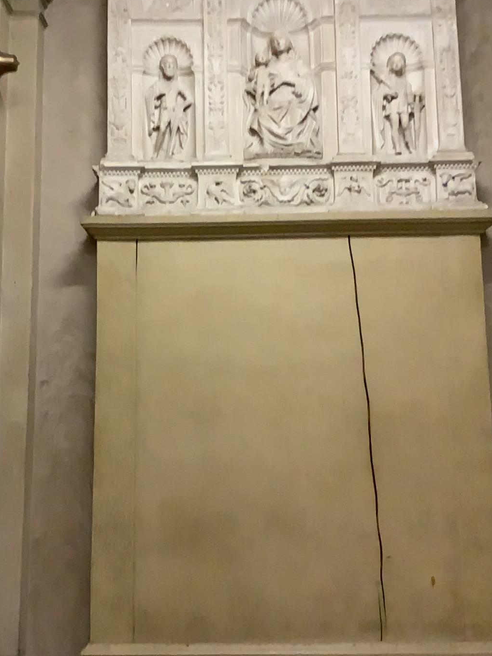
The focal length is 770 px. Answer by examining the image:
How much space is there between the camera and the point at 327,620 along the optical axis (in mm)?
4086

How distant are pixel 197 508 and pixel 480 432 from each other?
5.18ft

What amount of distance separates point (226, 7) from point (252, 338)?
201cm

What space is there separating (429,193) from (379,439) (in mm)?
1408

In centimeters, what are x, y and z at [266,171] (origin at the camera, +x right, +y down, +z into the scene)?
(12, -90, 440)

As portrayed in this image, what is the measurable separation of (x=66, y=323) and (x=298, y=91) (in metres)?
1.93

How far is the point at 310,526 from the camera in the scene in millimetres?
4145

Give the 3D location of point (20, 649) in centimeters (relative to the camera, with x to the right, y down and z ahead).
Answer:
(-120, 171, 419)

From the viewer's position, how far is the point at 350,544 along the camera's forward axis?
13.6 ft

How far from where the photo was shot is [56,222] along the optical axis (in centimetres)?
453

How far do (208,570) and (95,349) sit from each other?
4.32 ft

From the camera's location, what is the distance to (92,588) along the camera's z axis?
4091mm

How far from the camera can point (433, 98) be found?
4463 mm

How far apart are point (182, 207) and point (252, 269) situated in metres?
0.53

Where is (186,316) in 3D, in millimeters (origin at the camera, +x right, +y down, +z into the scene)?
(-328, -65, 4268)

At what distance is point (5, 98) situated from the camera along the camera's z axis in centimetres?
442

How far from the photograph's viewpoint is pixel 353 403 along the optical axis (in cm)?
423

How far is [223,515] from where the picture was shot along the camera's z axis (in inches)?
163
